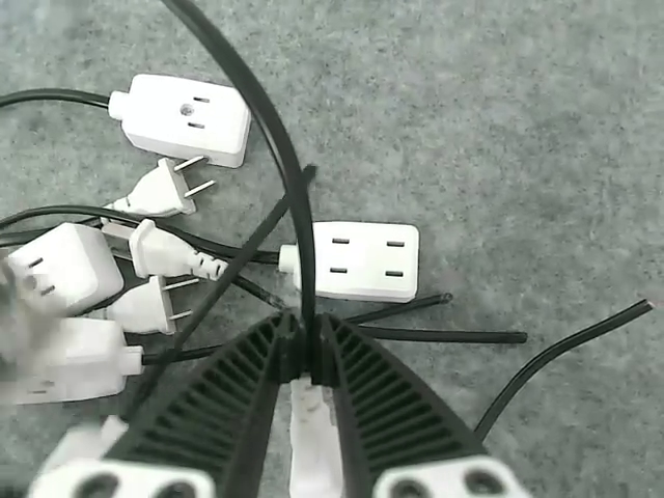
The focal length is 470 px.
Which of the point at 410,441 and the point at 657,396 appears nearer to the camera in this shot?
the point at 410,441

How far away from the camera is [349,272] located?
0.607 feet

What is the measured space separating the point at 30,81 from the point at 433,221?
0.201 m

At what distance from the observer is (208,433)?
86mm

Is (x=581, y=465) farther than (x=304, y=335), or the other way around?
(x=581, y=465)

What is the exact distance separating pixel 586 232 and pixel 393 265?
9.1 cm

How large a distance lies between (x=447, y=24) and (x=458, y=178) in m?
0.079

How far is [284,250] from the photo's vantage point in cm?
19.4

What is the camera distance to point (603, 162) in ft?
0.701

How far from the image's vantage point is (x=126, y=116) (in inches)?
7.64

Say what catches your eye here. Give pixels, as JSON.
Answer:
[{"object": "black cable", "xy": [275, 136]}]

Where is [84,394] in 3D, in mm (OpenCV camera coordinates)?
(-91, 56, 178)

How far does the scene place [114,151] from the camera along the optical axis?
0.710 feet

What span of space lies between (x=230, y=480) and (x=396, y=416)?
32 mm

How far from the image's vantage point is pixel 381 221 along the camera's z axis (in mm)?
209

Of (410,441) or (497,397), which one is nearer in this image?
(410,441)

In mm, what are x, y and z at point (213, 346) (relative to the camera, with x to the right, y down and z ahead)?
(-48, 42, 197)

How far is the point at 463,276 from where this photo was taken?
0.204m
